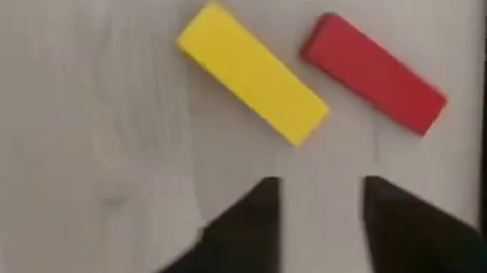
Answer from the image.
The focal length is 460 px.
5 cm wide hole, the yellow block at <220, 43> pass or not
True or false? True.
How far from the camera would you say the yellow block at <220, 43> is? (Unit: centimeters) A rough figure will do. 20 cm.
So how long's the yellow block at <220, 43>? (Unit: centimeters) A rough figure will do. 7 cm.
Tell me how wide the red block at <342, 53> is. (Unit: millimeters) 25 mm.
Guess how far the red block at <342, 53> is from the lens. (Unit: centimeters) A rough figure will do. 22 cm.
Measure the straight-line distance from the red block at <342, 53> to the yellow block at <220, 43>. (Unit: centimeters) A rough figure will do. 6 cm.
